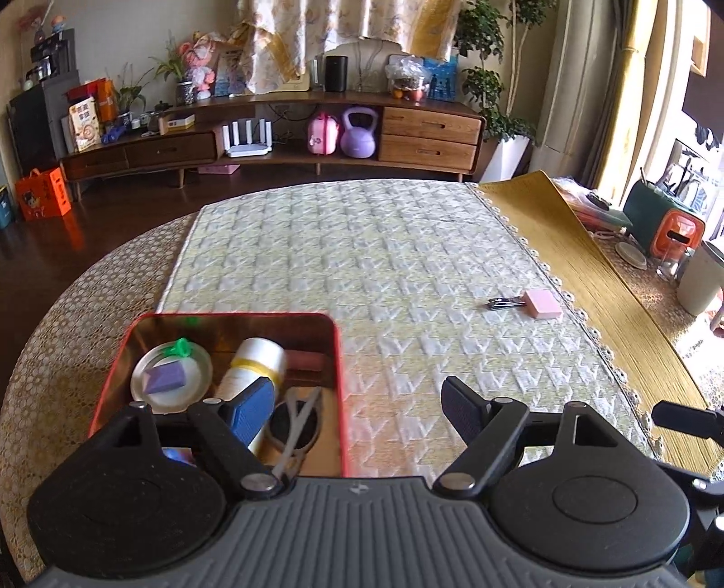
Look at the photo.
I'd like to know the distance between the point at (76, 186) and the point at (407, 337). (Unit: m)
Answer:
2.325m
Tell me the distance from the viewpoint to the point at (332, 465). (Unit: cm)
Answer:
23.5cm
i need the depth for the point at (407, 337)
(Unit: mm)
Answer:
342mm
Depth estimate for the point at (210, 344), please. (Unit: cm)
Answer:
28.5cm
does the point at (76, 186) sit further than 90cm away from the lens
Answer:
yep
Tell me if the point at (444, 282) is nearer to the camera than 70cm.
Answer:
yep
